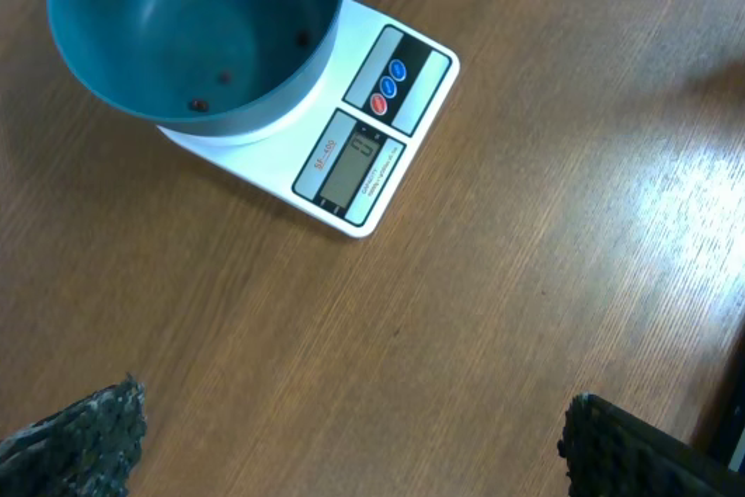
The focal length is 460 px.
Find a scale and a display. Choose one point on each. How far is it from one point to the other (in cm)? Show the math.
Scale: at (327, 159), depth ≈ 31.5 cm
Display: at (358, 155), depth ≈ 31.7 cm
Difference in the image plane ≈ 2.2 cm
Depth difference = 31.7 − 31.5 = 0.2 cm
Distance = √(difference in the image plane² + depth difference²) = √(2.2² + 0.2²) = 2.2 cm
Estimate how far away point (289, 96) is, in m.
0.26
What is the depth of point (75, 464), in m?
0.07
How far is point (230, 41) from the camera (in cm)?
31.5
